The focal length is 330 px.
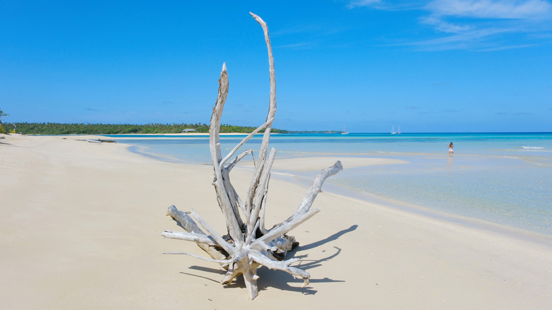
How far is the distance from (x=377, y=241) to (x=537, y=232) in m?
3.48

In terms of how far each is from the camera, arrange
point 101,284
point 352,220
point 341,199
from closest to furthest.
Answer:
point 101,284
point 352,220
point 341,199

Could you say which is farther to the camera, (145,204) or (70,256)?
(145,204)

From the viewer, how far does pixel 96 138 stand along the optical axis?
47.1 meters

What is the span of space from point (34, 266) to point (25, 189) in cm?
393

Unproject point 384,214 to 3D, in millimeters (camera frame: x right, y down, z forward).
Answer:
(2406, 1318, 7277)

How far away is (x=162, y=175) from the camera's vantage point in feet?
36.9

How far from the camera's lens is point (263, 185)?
13.6 feet

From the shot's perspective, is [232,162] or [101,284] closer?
[101,284]

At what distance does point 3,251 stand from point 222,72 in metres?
3.31

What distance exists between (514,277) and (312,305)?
2.87m

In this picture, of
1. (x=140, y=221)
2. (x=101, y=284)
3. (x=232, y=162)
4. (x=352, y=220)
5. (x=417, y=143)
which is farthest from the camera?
(x=417, y=143)

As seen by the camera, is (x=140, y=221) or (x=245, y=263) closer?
(x=245, y=263)

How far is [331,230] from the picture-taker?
6.03 metres

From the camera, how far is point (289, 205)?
7.91 metres

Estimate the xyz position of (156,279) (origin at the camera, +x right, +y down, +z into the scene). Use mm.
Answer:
(-1335, 1396, 3670)

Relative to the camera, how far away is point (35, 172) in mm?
8938

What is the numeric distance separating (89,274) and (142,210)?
285cm

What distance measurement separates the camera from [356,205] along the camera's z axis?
8141mm

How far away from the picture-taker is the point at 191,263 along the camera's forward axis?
420 cm

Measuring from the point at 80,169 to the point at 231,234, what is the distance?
8.97 metres

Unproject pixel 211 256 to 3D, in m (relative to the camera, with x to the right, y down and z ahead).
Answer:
(-0.84, 1.33, 4.31)

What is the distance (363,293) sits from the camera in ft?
12.1
